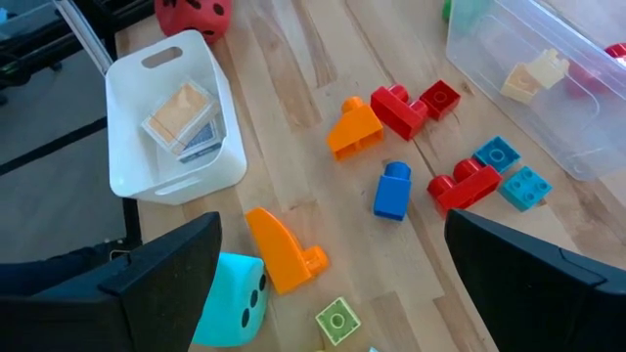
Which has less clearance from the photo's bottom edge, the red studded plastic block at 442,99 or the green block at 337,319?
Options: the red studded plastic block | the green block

the green block

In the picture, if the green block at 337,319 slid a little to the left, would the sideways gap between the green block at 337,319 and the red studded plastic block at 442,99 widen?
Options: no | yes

yes

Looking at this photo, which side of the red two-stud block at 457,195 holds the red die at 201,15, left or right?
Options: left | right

left

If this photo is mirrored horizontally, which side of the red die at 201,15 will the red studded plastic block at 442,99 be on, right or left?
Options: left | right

left

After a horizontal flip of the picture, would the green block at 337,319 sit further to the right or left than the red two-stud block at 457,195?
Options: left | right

right

